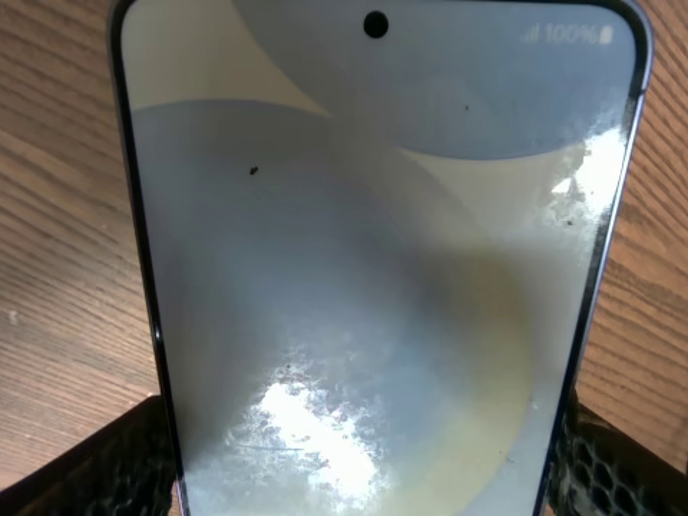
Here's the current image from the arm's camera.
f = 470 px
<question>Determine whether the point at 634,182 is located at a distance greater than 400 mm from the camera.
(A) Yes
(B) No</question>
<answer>B</answer>
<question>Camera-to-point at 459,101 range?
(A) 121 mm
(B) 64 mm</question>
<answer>B</answer>
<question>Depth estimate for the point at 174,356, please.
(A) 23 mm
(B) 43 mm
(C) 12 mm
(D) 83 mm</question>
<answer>D</answer>
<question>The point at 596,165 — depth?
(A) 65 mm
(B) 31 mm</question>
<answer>A</answer>
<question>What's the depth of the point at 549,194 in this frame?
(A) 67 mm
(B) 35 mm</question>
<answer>A</answer>
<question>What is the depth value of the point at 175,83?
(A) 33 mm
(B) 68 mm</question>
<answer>B</answer>
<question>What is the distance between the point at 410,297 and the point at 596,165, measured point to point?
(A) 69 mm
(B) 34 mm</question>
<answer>B</answer>
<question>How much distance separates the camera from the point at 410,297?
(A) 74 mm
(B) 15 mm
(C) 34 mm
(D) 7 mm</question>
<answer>A</answer>
